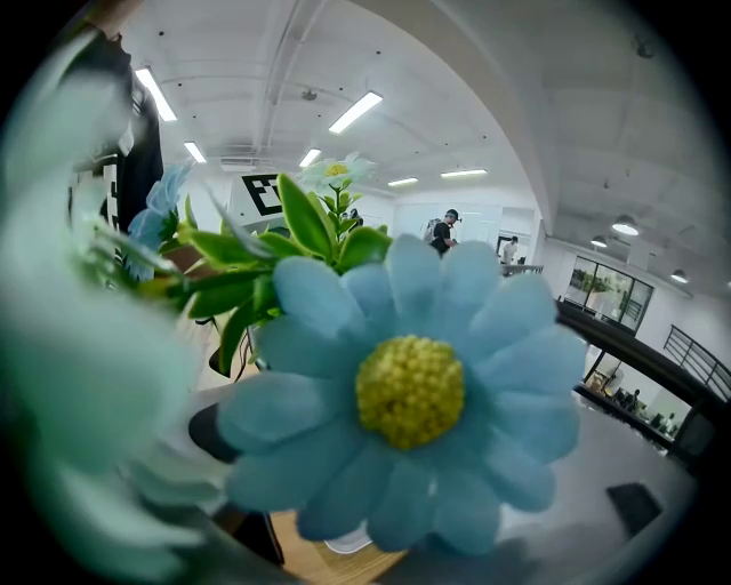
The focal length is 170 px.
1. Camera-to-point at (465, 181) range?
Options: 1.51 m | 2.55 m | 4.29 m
4.29 m
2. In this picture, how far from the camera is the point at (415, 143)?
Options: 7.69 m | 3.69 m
3.69 m
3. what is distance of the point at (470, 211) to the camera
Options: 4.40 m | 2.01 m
4.40 m
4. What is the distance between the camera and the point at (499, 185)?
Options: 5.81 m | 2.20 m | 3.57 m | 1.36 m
3.57 m
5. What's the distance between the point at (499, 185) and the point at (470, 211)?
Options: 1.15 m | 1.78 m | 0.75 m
1.15 m
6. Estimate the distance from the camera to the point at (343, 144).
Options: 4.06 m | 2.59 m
4.06 m
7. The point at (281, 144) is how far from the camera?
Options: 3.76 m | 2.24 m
3.76 m
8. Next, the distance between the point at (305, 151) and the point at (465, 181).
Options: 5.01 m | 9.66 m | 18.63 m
5.01 m
